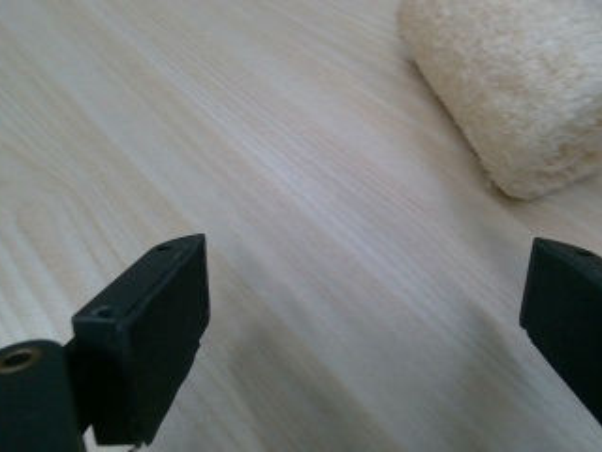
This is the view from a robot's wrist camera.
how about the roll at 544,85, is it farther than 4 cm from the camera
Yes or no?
Yes.
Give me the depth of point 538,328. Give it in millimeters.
86 mm.
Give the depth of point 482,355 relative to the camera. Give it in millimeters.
105 mm.
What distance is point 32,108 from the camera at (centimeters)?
15.9 cm.
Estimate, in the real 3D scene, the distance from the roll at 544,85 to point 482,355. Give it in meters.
0.069 m.
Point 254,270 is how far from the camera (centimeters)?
12.1 cm.
